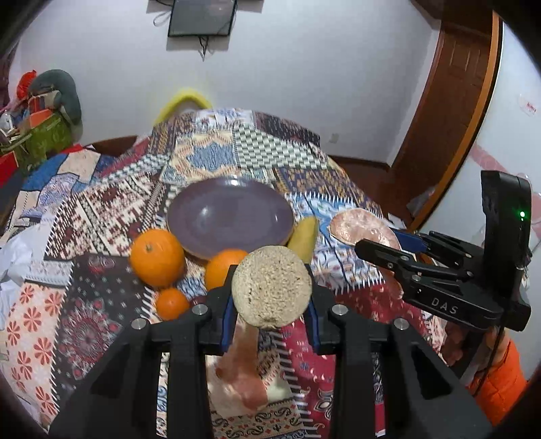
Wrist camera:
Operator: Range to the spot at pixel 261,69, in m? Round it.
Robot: Around 1.17 metres
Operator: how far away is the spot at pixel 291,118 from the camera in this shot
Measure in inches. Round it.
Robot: Around 60 inches
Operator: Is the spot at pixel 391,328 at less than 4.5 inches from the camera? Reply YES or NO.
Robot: YES
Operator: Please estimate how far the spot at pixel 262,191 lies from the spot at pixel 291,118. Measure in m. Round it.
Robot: Around 1.38 metres
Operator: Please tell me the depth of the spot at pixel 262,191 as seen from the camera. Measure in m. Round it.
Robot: Around 0.37 metres
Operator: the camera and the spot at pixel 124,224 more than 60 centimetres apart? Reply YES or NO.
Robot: NO
